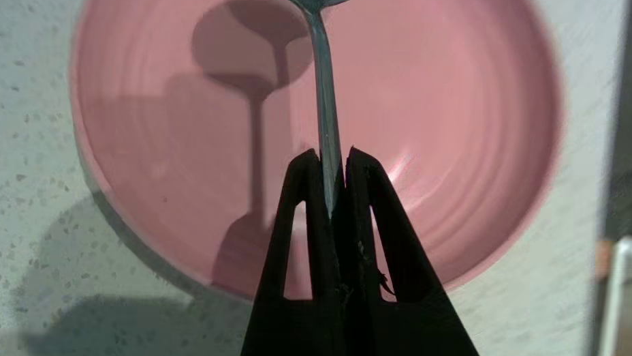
Distance (the flat pink plate at (453,106), the slim metal spoon at (324,92)): 8.8 cm
extra camera distance the flat pink plate at (453,106) compared to the surface at (65,146): 2.8 cm
the slim metal spoon at (324,92) camera distance: 13.4 cm
the surface at (2,125) z distance from camera: 16.9 cm
3D distance between the surface at (443,93) and the surface at (573,9): 11.1 cm
straight-line distance the surface at (191,211) to the surface at (568,3): 23.0 cm
